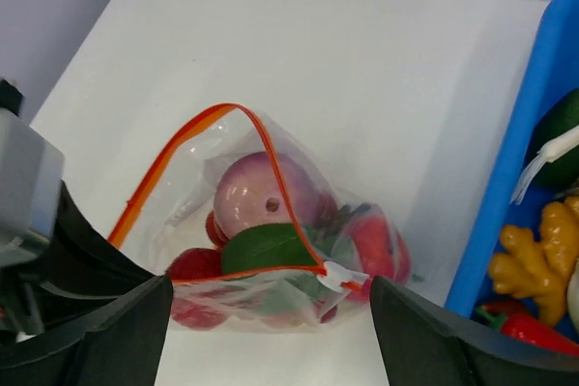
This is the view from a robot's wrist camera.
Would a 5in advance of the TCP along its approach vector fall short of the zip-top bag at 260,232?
no
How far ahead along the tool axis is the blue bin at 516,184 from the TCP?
5.5in forward.
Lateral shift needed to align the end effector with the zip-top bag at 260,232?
It comes to 0.3in to the left.
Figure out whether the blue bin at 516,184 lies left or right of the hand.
Right, that's it.
